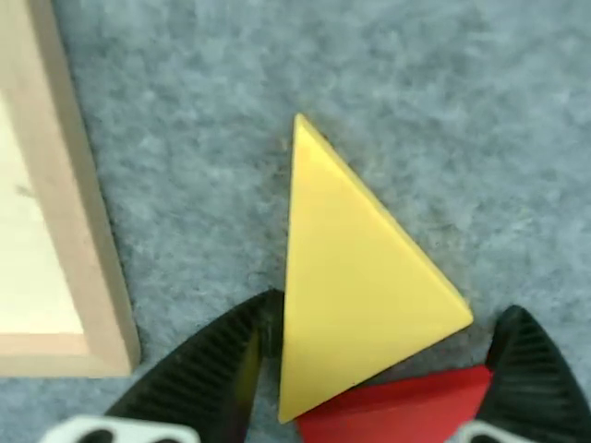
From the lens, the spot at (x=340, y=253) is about 0.093m away.
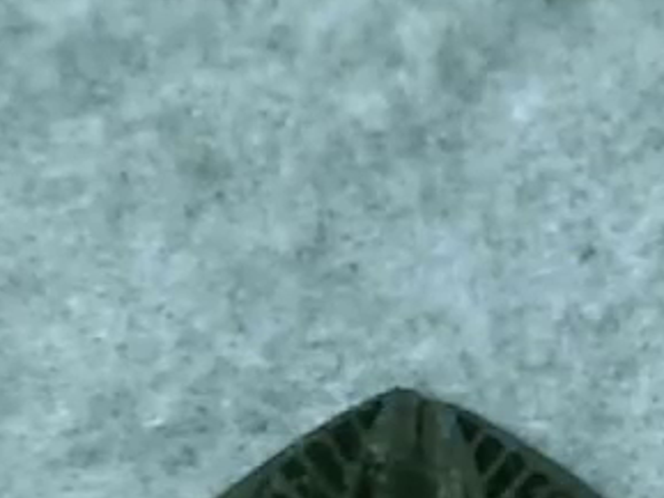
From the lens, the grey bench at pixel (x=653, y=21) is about 0.098m away.
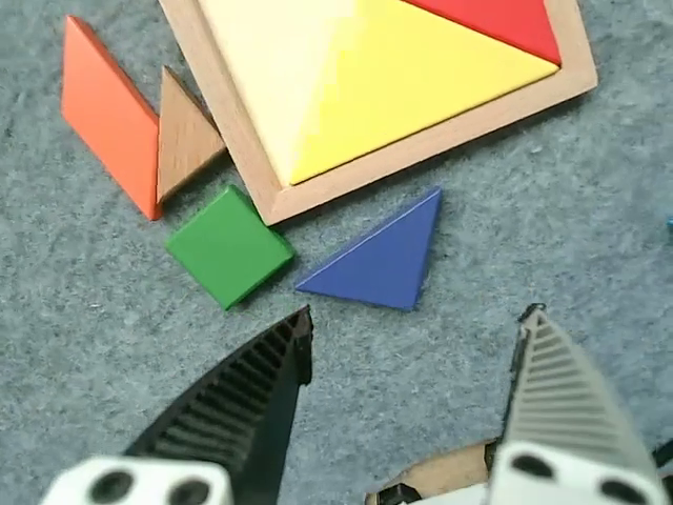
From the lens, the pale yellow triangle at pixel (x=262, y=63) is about 0.163m away.
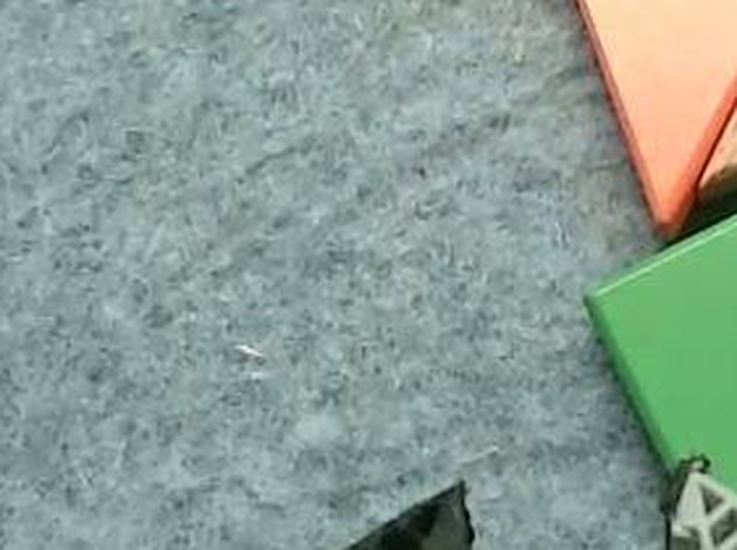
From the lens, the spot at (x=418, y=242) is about 0.171m away.
